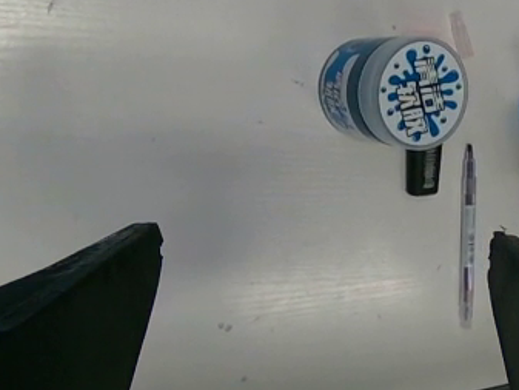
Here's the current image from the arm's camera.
1. How much further along its pointing direction must the tool tip go to reach the level of the silver pen? Round it. Use a full sentence.
Counting only the direction the gripper points, the silver pen is ahead of the jaw tips by 15cm.
2. Does the silver pen lie on the left-hand or right-hand side of the gripper? Use a full sentence.
Aligning the TCP with the silver pen requires a shift to the right.
